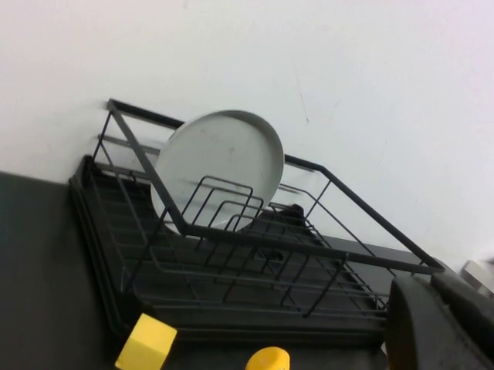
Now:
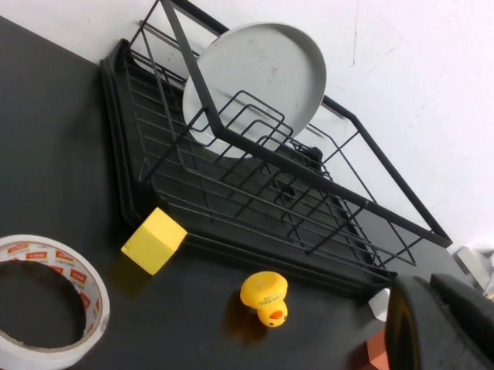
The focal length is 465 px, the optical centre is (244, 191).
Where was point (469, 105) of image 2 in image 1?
[428, 130]
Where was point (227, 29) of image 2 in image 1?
[181, 123]
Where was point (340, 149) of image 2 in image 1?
[318, 201]
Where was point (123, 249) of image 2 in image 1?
[116, 364]
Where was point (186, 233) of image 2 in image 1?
[176, 331]
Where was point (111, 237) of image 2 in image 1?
[104, 353]
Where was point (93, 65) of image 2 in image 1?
[61, 185]
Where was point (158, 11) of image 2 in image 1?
[113, 124]
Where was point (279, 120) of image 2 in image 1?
[248, 194]
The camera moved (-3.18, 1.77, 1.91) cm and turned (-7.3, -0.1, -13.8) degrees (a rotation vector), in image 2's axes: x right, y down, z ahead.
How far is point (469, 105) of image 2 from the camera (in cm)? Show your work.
Same point in image 1: (428, 130)
Lens distortion: small
Without the rotation = (428, 130) rotated by (7.3, 0.1, 13.8) degrees = (449, 116)
Shift in x = 449 - 469 = -20 px
Pixels from centre = 449 - 244 = 205 px
Depth = (focal length * move right - pixels from centre * move ahead) / shift = (465 * (-3.18) - 205 * 1.91) / (-20) = (-1478.7 - 391.55) / (-20) = -1870.25 / (-20) = 93.5 cm
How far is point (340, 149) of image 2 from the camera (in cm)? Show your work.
Same point in image 1: (318, 201)
Lens distortion: small
Without the rotation = (318, 201) rotated by (7.3, 0.1, 13.8) degrees = (322, 160)
Shift in x = 322 - 340 = -18 px
Pixels from centre = 322 - 244 = 78 px
Depth = (focal length * move right - pixels from centre * move ahead) / shift = (465 * (-3.18) - 78 * 1.91) / (-18) = (-1478.7 - 148.98) / (-18) = -1627.68 / (-18) = 90.4 cm
